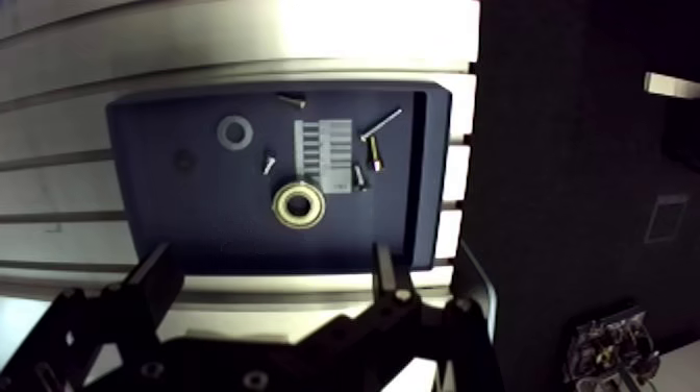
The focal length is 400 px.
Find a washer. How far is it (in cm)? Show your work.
Position in the image: (297, 219)
Edge pixels: (272, 205), (324, 205)
Size in the image = 324 − 272 = 52 px
Real size ≈ 3.4 cm
Distance = focal length × real size ÷ size in the image = 400 × 3.4 ÷ 52 = 26.2 cm
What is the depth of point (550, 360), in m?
1.77
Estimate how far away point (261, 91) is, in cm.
22.0
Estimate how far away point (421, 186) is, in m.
0.24
